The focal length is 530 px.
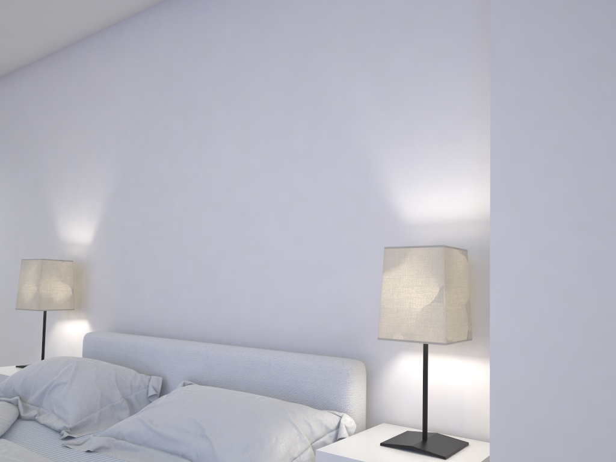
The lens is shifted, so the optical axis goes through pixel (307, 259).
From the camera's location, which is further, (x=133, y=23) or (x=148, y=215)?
(x=133, y=23)

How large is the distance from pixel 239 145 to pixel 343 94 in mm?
552

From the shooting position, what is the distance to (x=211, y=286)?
2.39 m

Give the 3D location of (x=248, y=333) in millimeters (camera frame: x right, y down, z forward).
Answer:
(-249, 310, 2236)

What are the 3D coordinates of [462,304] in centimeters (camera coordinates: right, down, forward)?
(45, 13, 156)

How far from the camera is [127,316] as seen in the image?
2.74 metres

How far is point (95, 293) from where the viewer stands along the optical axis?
292 centimetres

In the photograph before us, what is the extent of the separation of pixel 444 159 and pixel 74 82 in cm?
244

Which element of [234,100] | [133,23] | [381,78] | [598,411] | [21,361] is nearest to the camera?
[598,411]

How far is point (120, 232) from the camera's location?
2.82 m

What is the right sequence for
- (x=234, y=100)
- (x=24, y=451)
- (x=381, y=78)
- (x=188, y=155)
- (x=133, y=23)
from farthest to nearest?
(x=133, y=23) → (x=188, y=155) → (x=234, y=100) → (x=381, y=78) → (x=24, y=451)

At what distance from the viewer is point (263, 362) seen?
6.43 ft

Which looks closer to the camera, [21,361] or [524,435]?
[524,435]

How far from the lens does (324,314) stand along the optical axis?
201cm

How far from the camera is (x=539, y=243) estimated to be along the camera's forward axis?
129 centimetres

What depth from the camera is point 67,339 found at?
3066 millimetres

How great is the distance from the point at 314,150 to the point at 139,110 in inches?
46.8

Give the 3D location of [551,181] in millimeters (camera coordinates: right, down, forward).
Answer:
(586, -187, 1281)

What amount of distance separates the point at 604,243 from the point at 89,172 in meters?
2.68

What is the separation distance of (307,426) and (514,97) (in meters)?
1.10

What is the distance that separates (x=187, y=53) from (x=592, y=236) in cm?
206

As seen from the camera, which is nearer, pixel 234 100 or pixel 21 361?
pixel 234 100

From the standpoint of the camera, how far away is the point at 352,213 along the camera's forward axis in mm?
1965
